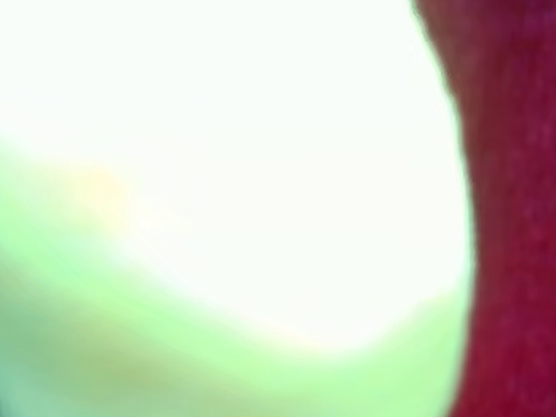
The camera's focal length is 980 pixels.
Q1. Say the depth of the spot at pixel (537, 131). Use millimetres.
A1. 120

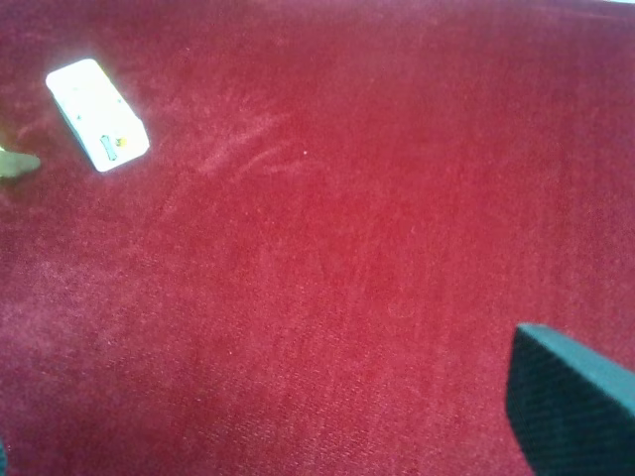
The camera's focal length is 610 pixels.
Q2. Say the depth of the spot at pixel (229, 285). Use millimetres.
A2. 379

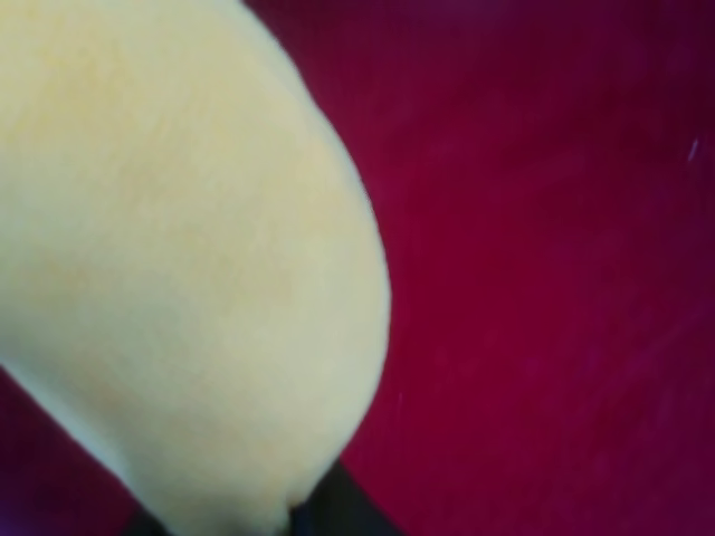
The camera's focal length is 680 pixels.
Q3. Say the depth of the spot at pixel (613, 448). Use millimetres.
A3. 310

